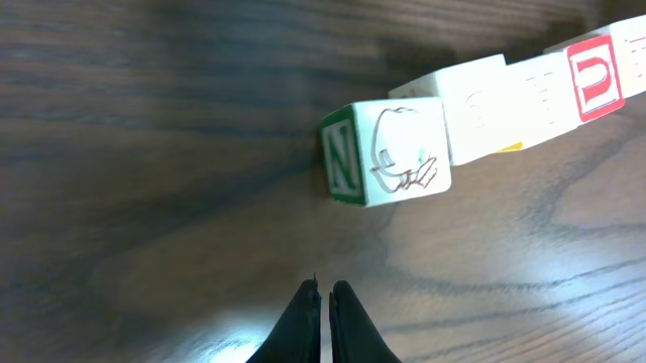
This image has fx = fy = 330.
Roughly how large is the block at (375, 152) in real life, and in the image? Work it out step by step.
True size ≈ 3.8 cm
Endpoints: (325, 159), (446, 143)
Size in the image = sqrt((446 - 325)^2 + (159 - 143)^2) = 122 px
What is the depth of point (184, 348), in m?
0.102
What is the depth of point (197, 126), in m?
0.103
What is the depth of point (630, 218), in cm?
18.3
